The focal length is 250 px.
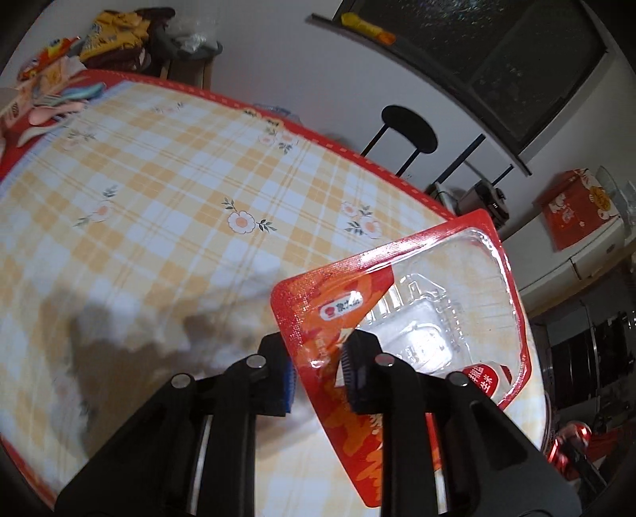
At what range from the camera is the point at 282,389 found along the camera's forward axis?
0.070 meters

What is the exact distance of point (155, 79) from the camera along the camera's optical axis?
337mm

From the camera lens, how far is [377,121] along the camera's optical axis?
1.071 m

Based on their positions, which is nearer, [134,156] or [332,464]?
[332,464]

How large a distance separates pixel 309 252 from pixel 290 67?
3.375 ft

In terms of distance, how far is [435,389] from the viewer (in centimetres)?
6.7

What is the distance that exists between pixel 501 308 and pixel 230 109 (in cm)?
46.8

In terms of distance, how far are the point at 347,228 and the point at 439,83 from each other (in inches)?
42.35

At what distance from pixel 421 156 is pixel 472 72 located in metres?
0.613

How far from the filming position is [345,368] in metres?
0.083

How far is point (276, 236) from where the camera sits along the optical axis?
27.0cm

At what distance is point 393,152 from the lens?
4.053ft

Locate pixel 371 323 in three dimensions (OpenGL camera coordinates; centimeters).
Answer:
(2.5, -3.2, -11.0)

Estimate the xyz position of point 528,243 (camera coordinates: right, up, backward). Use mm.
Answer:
(1504, 83, -1265)

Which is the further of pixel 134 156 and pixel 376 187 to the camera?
pixel 376 187

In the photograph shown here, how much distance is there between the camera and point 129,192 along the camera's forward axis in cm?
21.3

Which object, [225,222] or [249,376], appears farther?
[225,222]
